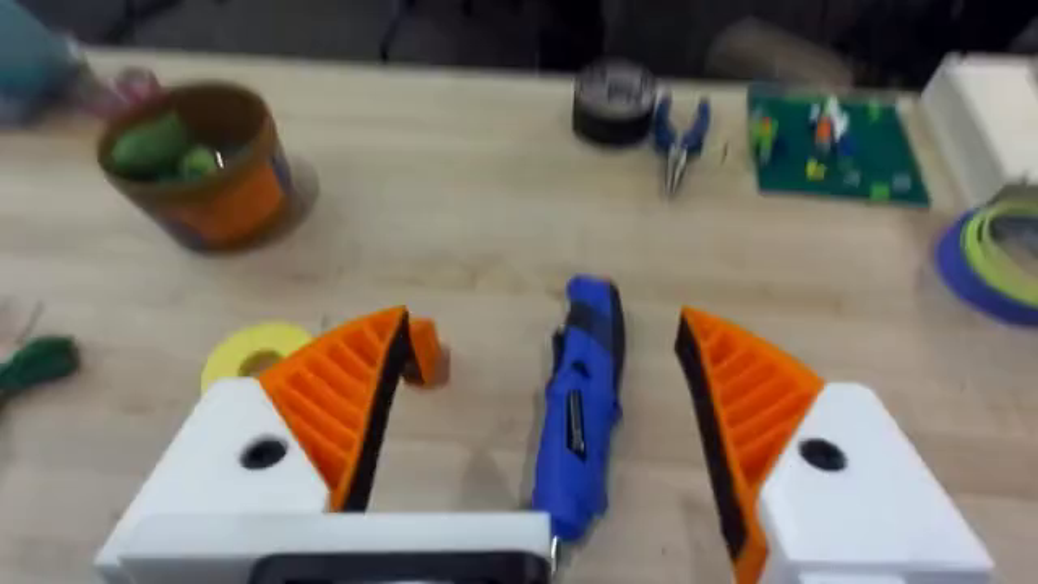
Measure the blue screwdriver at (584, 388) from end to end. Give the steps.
True size ≈ 19.8 cm
Edges: (564, 540), (599, 280)
Size in pixels = √((599 − 564)² + (540 − 280)²) = 262 px
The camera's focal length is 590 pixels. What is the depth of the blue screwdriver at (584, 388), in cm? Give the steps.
Depth = focal length × true size / size in pixels = 590 × 19.8 / 262 = 44.6 cm
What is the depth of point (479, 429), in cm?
44.5
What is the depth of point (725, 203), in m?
0.578
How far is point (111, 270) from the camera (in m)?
0.529
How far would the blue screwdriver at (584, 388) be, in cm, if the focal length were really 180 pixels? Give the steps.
Depth = focal length × true size / size in pixels = 180 × 19.8 / 262 = 13.6 cm
